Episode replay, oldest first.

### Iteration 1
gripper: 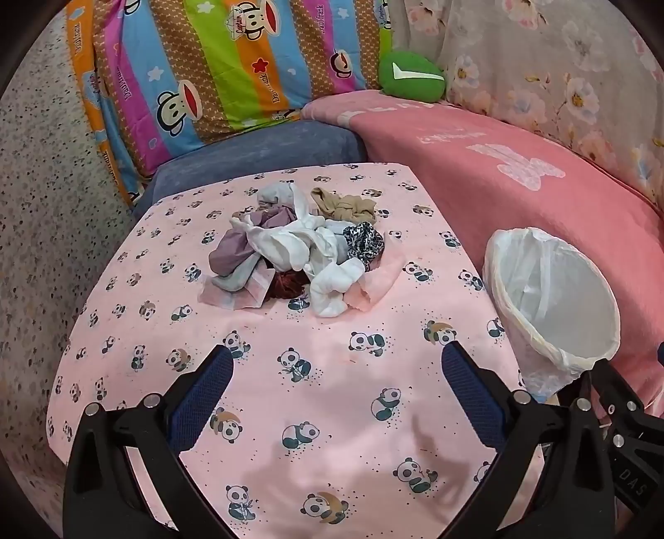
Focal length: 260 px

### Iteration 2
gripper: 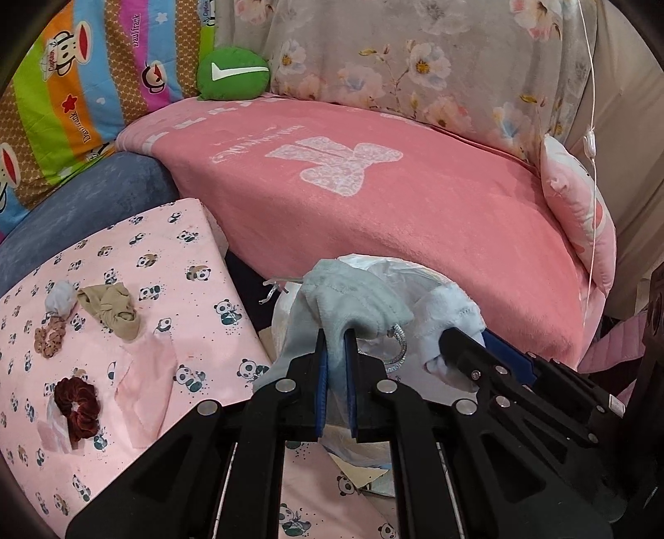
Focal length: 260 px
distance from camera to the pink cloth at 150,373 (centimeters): 20
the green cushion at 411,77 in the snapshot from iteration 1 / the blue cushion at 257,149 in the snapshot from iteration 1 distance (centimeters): 86
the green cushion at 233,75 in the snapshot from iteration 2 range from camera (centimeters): 80
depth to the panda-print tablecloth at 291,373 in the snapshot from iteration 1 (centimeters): 22
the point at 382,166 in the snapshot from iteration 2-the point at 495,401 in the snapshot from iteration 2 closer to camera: point at 495,401 in the snapshot from iteration 2
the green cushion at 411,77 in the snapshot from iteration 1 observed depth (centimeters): 94
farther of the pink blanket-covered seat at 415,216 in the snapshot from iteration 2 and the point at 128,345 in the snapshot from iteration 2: pink blanket-covered seat at 415,216 in the snapshot from iteration 2
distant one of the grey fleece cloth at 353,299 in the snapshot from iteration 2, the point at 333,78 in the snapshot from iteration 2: point at 333,78 in the snapshot from iteration 2
